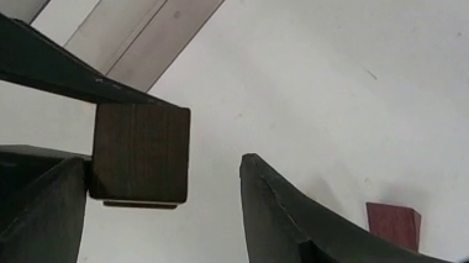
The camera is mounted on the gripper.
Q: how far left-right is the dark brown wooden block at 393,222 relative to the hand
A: Right 14.3 cm.
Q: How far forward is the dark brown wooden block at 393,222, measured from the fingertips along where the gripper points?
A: 6.0 cm.
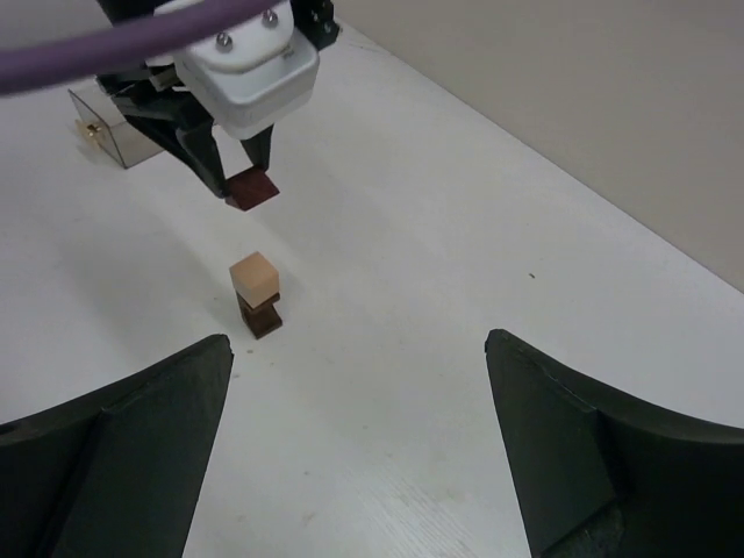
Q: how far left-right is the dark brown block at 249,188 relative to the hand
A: Left 7.9 cm.
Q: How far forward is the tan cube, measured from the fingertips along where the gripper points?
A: 16.7 cm.
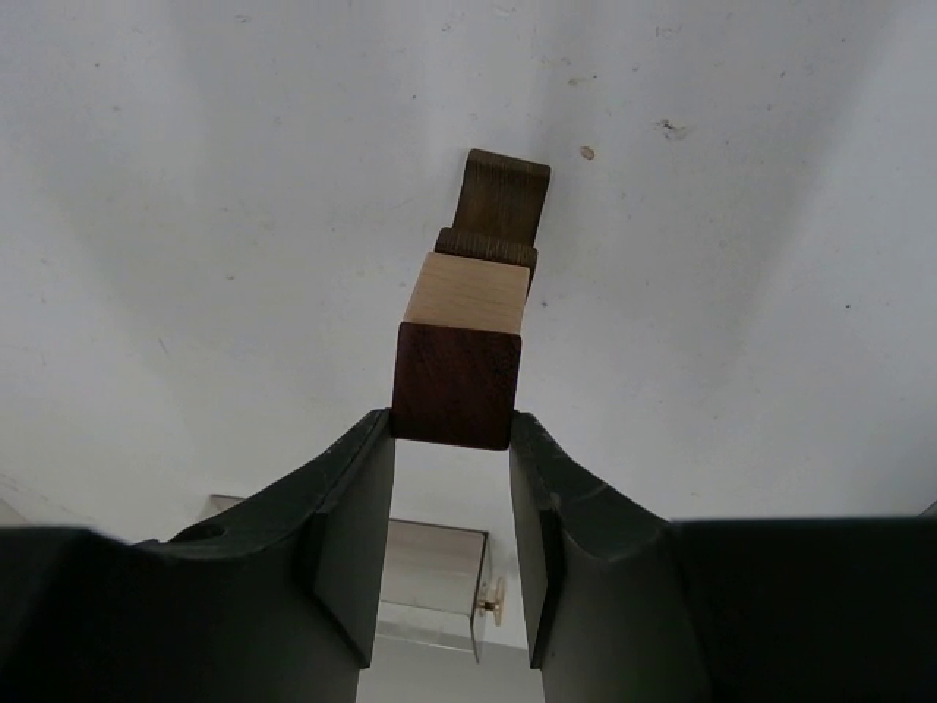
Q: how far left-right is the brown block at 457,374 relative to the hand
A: Right 0.2 cm.
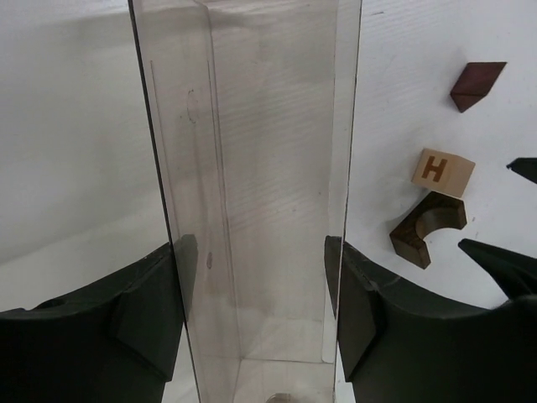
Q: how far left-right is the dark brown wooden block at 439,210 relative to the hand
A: Right 14.8 cm.
